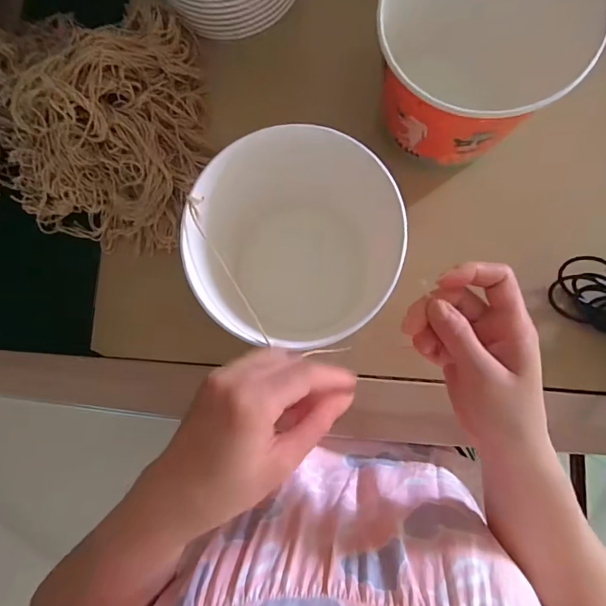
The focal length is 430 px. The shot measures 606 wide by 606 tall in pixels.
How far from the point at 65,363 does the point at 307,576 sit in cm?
38.5

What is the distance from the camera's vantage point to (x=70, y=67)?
37.6 cm

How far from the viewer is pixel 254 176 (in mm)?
354

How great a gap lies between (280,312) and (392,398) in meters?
0.165

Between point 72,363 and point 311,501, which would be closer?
point 311,501

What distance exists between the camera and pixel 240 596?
0.873 ft

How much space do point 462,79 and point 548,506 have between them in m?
0.395

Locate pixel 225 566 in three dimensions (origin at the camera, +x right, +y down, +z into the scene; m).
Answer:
(-0.053, 0.178, 0.291)

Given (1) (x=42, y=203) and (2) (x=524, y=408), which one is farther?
(1) (x=42, y=203)

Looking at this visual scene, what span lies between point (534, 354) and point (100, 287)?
1.330 ft

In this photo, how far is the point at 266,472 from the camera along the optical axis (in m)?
0.233

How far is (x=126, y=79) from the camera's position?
397mm

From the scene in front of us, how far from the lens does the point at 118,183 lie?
0.423 metres

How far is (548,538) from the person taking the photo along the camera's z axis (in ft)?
1.011

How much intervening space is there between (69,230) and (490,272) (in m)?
0.424

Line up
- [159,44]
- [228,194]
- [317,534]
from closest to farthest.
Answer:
1. [317,534]
2. [228,194]
3. [159,44]

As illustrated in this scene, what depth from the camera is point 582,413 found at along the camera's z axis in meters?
0.441

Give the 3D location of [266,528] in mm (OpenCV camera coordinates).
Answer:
(-27, 165, 315)

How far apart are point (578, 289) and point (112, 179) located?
465 mm

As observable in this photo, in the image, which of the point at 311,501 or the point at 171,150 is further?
the point at 171,150

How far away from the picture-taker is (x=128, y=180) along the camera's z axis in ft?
1.386

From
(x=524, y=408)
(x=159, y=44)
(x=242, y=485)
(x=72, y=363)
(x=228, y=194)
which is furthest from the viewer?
(x=72, y=363)

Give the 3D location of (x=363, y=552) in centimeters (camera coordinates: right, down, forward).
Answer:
(4.2, 17.5, 30.6)
